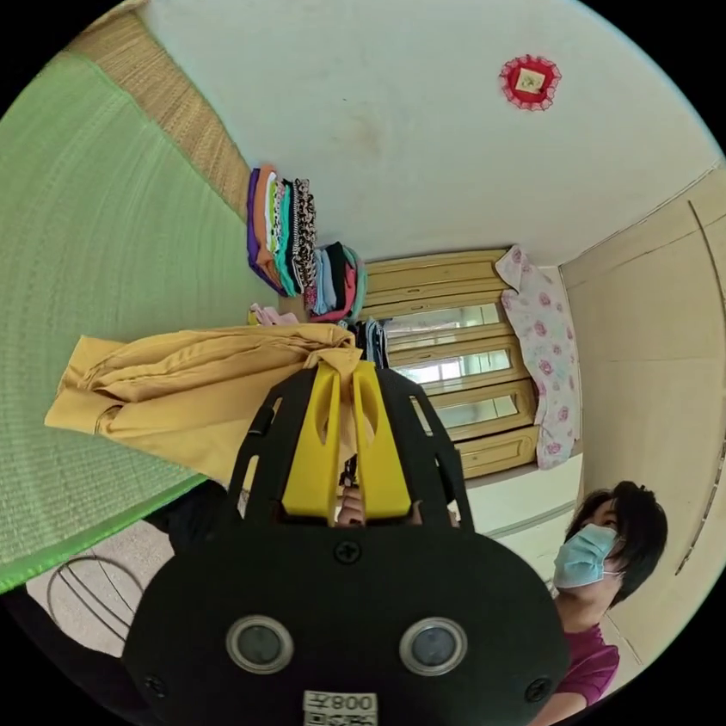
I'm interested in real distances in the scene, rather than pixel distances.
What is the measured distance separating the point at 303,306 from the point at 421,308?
105.9 cm

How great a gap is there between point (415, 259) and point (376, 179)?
40.97 inches

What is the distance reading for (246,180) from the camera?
80.0 centimetres

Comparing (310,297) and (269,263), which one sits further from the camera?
(310,297)

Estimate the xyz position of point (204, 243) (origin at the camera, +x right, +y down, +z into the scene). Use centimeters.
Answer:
(-45.1, -34.8, 55.7)

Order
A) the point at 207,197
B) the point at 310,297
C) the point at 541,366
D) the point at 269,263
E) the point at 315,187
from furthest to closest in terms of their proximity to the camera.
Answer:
the point at 541,366, the point at 310,297, the point at 315,187, the point at 269,263, the point at 207,197

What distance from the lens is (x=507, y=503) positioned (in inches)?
74.62

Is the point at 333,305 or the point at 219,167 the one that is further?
the point at 333,305

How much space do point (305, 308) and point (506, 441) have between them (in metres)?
2.057

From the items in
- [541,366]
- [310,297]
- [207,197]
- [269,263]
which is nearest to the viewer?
[207,197]

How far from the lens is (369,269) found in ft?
6.862

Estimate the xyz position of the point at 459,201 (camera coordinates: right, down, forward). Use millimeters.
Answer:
(660, -1073, 1351)

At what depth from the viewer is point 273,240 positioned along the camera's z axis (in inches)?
32.76

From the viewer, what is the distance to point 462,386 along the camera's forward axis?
2.060 m

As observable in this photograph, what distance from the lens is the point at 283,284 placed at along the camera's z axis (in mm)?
1042

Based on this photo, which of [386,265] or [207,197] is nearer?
[207,197]

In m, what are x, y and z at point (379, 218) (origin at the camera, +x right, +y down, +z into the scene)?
(0.126, -0.983, 1.485)

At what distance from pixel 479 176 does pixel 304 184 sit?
1033mm

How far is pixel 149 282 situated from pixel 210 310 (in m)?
0.225

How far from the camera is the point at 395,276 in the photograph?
6.787ft

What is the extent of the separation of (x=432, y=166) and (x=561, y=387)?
206.6 cm

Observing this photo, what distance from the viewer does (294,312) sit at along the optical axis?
1.321 meters

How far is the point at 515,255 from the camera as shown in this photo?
1.954m
